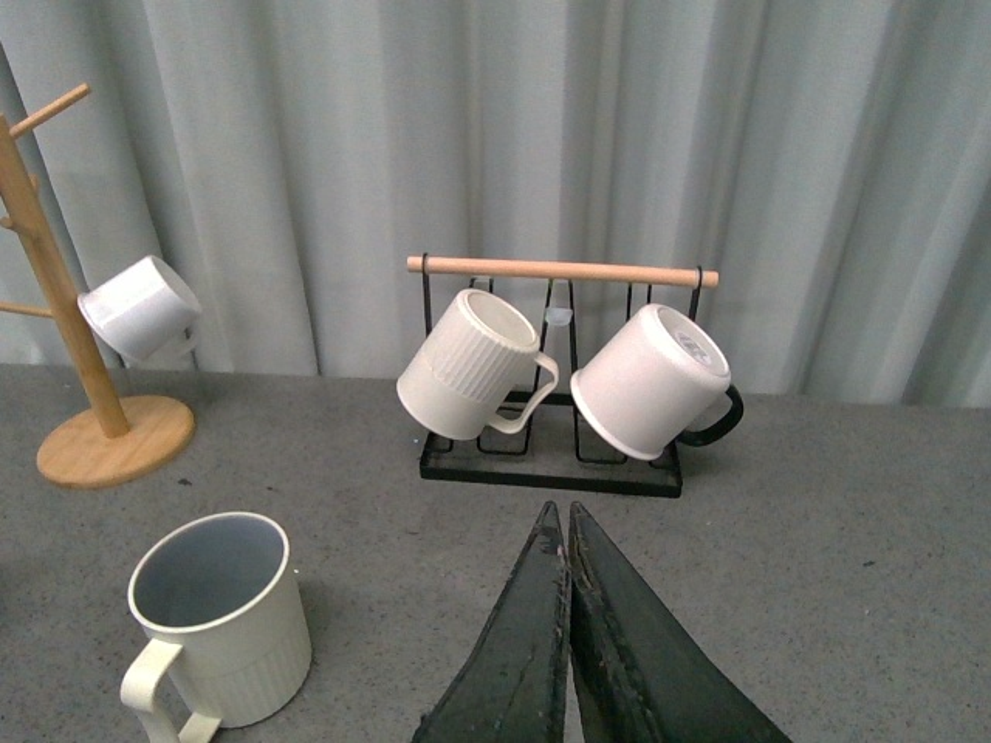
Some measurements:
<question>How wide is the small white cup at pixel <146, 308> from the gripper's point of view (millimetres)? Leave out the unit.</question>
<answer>81</answer>
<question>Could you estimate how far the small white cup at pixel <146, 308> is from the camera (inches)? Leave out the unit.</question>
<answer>19.9</answer>
